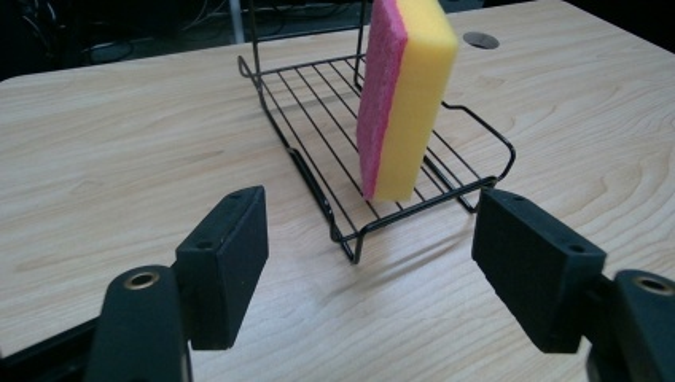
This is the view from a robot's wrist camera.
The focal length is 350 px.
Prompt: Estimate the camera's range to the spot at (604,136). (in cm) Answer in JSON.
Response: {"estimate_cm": 35}

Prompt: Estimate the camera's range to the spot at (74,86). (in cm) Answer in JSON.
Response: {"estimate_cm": 34}

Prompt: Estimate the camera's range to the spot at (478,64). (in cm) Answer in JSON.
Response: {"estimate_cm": 43}

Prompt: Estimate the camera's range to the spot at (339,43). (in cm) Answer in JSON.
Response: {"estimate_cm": 44}

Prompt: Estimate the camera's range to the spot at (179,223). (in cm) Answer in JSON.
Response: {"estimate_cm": 25}

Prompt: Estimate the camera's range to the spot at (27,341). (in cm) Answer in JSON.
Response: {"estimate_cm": 19}

